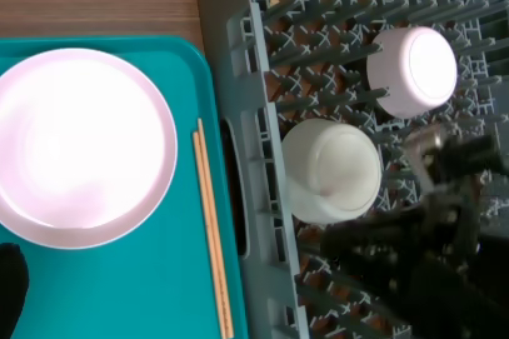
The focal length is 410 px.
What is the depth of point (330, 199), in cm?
40.2
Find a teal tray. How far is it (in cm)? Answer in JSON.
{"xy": [124, 293], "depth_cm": 39.9}
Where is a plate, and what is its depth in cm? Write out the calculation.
Position in the image: (74, 149)
Edge pixels: (72, 49), (72, 248)
Size in pixels = 248 - 49 = 199 px
Actual size ≈ 18.6 cm
Depth = focal length * actual size / size in pixels = 410 * 18.6 / 199 = 38.3 cm
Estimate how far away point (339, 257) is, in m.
0.31
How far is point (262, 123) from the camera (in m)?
0.40
